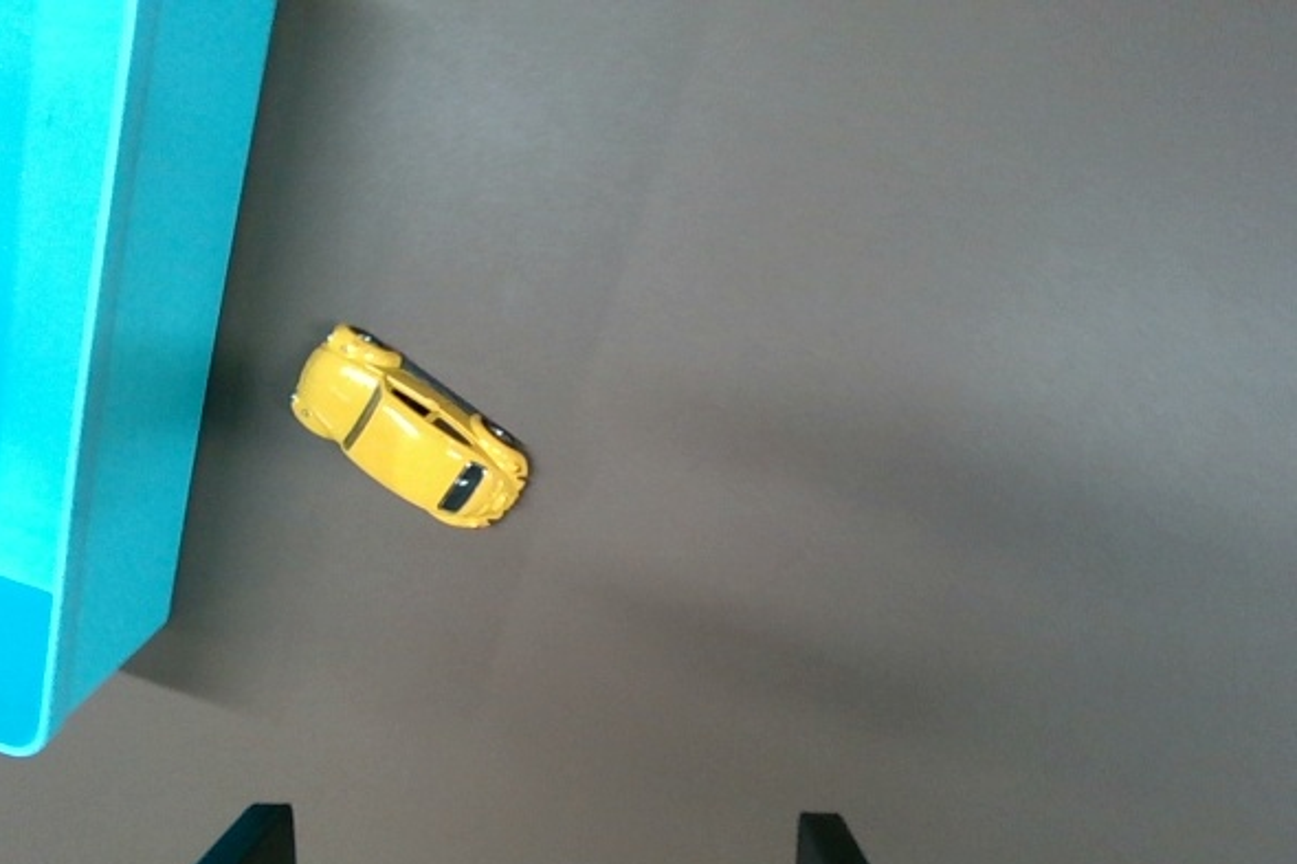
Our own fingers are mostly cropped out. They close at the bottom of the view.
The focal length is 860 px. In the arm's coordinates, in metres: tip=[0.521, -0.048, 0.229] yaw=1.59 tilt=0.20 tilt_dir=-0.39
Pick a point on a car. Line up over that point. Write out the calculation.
Car: at (409, 429)
Going straight down, the gripper lands at: (619, 533)
Gap right in the image ≈ -0.083 m
Gap up in the image ≈ 0.054 m
Image right, in the arm's axes = (cos(yaw), sin(yaw)) = (cos(1.59), sin(1.59)) = (-0.019, 1.000)
Image up, in the arm's axes = (-sin(yaw), cos(yaw)) = (-1.000, -0.019)
Move = gap right * image right + gap up * image up = -0.083 * (-0.019, 1.000) + 0.054 * (-1.000, -0.019) = (-0.052, -0.084) m
New position = tip + move = (0.521, -0.048) + (-0.052, -0.084) = (0.469, -0.132) m
Distance to move = sqrt((-0.052)^2 + (-0.084)^2) = 0.099 m
Lined up before moving (within 0.02 m)? 0.099 >= 0.02, so no
